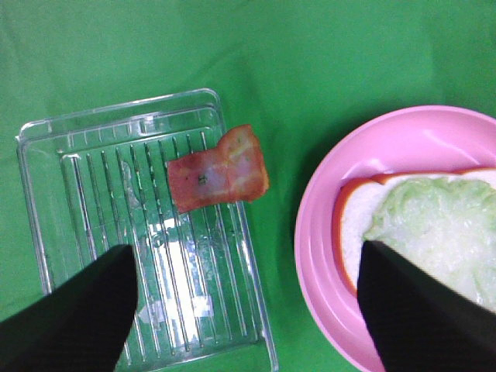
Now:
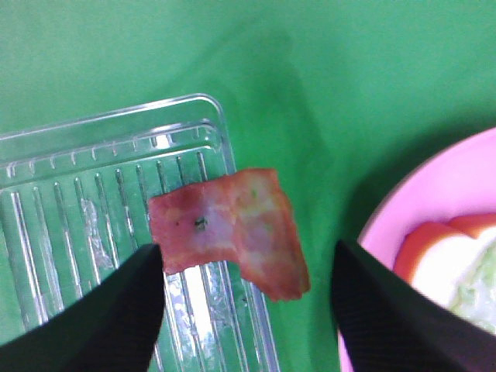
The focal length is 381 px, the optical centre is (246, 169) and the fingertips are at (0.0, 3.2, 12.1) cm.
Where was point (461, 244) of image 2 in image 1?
[374, 188]
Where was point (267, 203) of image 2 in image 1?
[246, 143]
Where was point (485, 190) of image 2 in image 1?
[394, 155]
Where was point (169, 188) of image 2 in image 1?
[181, 156]
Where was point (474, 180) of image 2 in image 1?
[386, 148]
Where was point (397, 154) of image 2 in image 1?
[334, 132]
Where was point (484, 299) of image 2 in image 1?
[388, 223]
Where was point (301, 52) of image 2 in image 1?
[270, 66]
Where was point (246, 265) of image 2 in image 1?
[233, 191]
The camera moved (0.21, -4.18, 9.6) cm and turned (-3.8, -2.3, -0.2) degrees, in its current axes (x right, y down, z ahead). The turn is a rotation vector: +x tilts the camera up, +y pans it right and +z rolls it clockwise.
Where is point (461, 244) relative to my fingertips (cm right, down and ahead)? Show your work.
Match in image 1: (374, 188)
Lens distortion: small
Corrected for the turn = (374, 188) rotated by (3.8, 2.3, 0.2) degrees = (391, 163)
Disparity in y = 163 - 244 = -81 px
Pixels from centre = 163 - 169 = -6 px
Depth = (focal length * move down - pixels from centre * move ahead) / disparity = (381 * (-4.18) - (-6) * 9.6) / (-81) = (-1592.58 - (-57.6)) / (-81) = -1534.98 / (-81) = 19.0 cm
Right of the camera ~ 10.6 cm
Down from the camera ~ 3.7 cm
From the fingertips = (right, down, depth) - fingertips = (10.6, 3.7, 19.0) - (0.0, 3.2, 12.1) = (10.6, 0.5, 6.9) cm
Is that point where the fingertips would close? no
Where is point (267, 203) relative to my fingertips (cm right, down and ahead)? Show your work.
Match in image 1: (246, 143)
Lens distortion: small
Corrected for the turn = (246, 143) rotated by (3.8, 2.3, 0.2) degrees = (261, 117)
Disparity in y = 117 - 203 = -86 px
Pixels from centre = 117 - 169 = -52 px
Depth = (focal length * move down - pixels from centre * move ahead) / disparity = (381 * (-4.18) - (-52) * 9.6) / (-86) = (-1592.58 - (-499.2)) / (-86) = -1093.38 / (-86) = 12.7 cm
Right of the camera = (x - centre x) * depth / focal length = (267 - 246) * 12.7 / 381 = 0.7 cm
Down from the camera = (y - centre y) * depth / focal length = (203 - 169) * 12.7 / 381 = 1.1 cm
From the fingertips = (right, down, depth) - fingertips = (0.7, 1.1, 12.7) - (0.0, 3.2, 12.1) = (0.7, -2.1, 0.6) cm
Is that point where the fingertips would close? maybe
